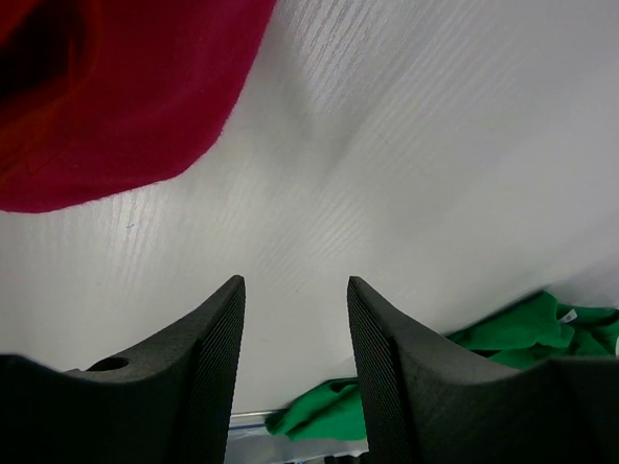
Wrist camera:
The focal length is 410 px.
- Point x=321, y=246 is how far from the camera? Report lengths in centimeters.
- 21.0 cm
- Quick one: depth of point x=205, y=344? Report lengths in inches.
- 3.3 in
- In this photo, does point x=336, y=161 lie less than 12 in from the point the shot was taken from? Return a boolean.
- True
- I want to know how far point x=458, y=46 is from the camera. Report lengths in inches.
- 5.1 in
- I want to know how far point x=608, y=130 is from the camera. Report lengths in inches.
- 7.0 in
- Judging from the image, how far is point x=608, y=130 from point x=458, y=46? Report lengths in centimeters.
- 9.7 cm
